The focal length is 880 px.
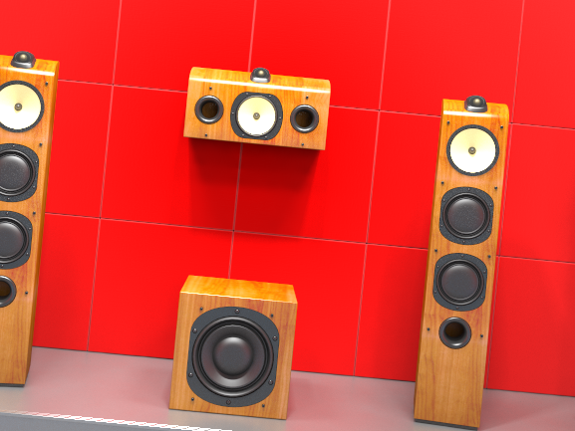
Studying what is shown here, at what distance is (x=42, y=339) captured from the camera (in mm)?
3312

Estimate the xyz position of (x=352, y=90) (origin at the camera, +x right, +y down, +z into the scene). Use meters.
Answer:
(0.24, -0.47, 3.28)

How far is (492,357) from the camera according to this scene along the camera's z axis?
3.38 meters

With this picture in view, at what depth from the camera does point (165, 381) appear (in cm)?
303

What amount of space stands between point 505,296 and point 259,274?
0.92m

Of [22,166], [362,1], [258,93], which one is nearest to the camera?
[22,166]

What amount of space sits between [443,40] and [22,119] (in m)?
1.56

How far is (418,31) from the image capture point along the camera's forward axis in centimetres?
327

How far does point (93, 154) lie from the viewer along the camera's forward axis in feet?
10.7

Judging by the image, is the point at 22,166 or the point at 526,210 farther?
the point at 526,210

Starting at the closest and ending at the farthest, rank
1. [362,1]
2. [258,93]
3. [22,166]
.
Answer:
[22,166]
[258,93]
[362,1]

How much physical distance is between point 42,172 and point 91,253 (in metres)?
0.62

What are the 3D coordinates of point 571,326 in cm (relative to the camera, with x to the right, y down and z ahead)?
(106, 41, 338)

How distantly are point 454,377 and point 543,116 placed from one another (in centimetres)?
109

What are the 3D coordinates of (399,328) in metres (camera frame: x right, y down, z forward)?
(0.42, 0.42, 3.35)

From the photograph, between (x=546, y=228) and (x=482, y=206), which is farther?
(x=546, y=228)

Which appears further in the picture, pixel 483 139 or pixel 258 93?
pixel 258 93

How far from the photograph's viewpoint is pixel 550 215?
3.34 m

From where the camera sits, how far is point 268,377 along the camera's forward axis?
8.95ft

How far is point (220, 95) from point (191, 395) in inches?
39.9

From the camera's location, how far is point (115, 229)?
329 cm

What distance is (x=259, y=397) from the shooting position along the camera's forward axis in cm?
273

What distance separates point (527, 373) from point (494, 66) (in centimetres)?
116
